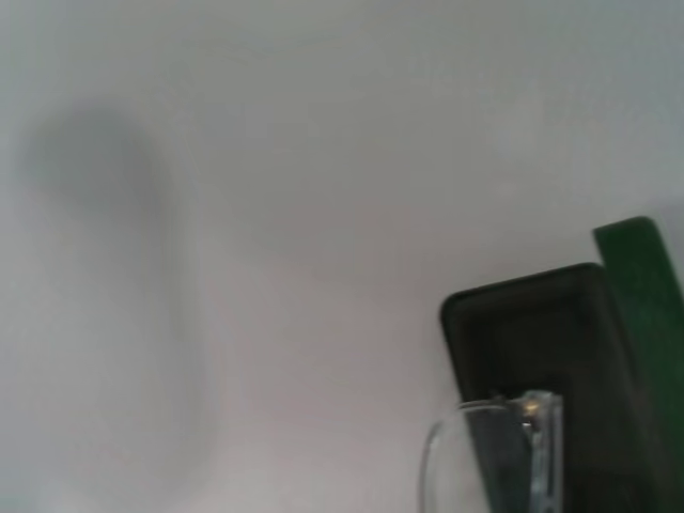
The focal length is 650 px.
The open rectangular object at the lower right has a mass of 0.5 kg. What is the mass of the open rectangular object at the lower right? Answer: The open rectangular object has a mass of 0.5 kg.
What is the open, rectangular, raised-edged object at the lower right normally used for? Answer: Holding or storing items
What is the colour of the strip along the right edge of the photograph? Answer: Dark green
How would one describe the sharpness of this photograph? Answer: Soft and somewhat blurry
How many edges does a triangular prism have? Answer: Nine
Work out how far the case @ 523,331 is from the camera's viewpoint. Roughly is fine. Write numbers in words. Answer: Twenty-four centimetres.
